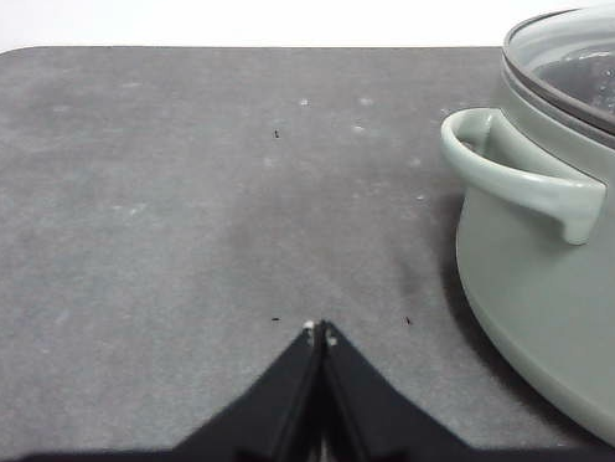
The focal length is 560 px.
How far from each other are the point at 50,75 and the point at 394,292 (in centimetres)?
50.4

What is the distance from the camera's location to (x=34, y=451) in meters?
0.241

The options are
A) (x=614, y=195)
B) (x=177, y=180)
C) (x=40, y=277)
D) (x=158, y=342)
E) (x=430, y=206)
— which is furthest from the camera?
(x=177, y=180)

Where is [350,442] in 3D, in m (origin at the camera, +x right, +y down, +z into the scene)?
(0.007, 0.032, 0.086)

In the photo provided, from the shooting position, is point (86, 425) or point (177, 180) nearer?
point (86, 425)

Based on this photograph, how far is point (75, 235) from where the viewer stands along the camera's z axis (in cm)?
37.1

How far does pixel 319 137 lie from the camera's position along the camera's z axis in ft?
1.650

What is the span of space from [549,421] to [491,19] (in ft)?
2.043

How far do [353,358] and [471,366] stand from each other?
187 mm

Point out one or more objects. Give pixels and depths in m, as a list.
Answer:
- pot (584, 289): 0.205 m

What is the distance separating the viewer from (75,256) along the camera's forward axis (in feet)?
1.158

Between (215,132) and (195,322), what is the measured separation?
24.8 centimetres

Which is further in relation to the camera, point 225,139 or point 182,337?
point 225,139

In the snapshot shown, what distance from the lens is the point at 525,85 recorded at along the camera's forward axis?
8.74 inches

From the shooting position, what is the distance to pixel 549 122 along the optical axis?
0.206 meters

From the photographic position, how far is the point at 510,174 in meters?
0.192

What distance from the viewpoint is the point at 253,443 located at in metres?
0.080

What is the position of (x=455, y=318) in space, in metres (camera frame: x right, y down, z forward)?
(0.081, 0.048, 0.307)
